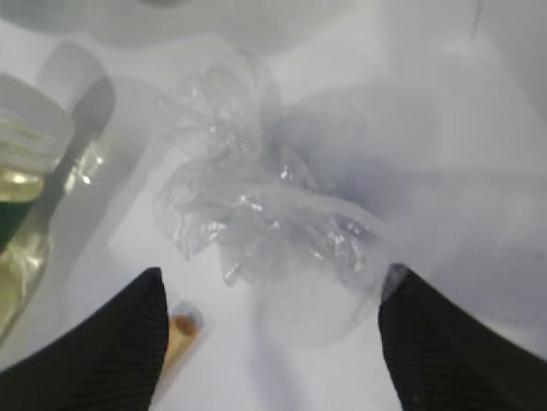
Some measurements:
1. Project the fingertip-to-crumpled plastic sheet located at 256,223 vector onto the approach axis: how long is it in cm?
3.8 cm in the pointing direction.
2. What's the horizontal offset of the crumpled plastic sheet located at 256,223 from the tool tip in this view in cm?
0.5 cm to the left, more or less.
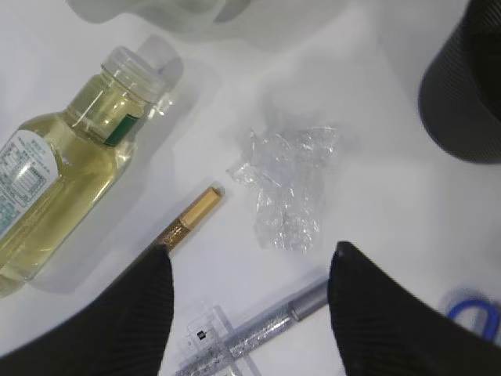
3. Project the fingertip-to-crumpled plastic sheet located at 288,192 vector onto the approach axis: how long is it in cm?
13.8 cm in the pointing direction.
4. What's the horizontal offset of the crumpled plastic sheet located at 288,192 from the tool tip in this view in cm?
3.1 cm to the right, more or less.
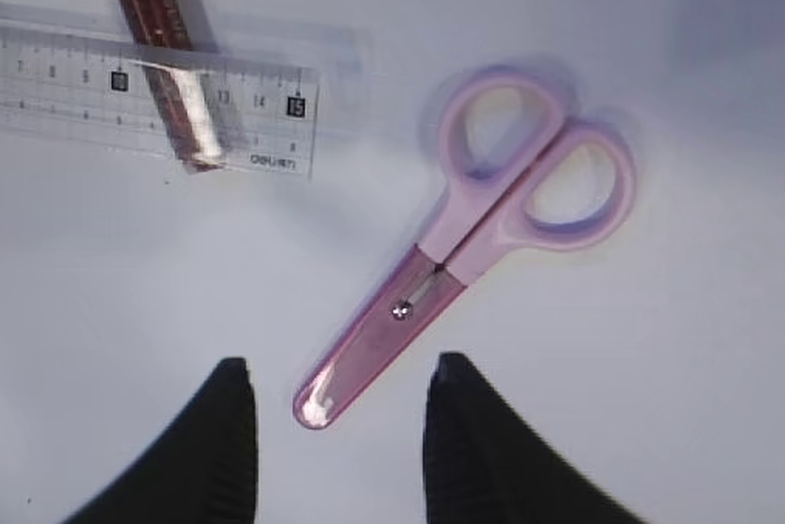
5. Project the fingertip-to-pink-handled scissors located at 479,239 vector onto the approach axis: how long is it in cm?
8.2 cm in the pointing direction.
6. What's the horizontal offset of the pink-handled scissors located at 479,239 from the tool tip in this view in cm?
4.0 cm to the right, more or less.
